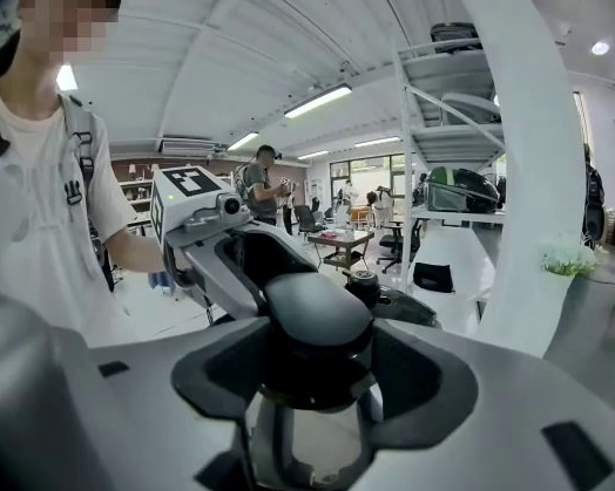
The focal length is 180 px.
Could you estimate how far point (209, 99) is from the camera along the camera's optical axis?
2.217 meters

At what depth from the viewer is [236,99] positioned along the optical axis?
2374 millimetres

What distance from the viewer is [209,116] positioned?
9.261ft

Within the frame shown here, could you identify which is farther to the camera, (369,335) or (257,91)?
(257,91)

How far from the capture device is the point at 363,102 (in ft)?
8.638

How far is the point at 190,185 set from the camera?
166 millimetres

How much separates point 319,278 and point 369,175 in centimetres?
556.0

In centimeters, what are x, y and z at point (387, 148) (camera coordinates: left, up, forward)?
(-234.1, 287.2, 446.2)

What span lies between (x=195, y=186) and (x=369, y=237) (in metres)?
2.020

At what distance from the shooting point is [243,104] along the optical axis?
8.547 ft

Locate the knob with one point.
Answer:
[362,280]

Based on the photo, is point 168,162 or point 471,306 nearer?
point 471,306

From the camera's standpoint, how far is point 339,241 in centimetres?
183.2

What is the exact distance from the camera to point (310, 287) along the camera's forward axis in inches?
5.12

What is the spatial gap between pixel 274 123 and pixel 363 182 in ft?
10.054

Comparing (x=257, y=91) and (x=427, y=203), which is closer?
(x=427, y=203)

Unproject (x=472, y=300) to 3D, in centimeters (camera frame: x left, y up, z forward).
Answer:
(-83.1, -29.7, 67.2)

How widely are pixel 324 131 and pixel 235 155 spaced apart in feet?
9.328
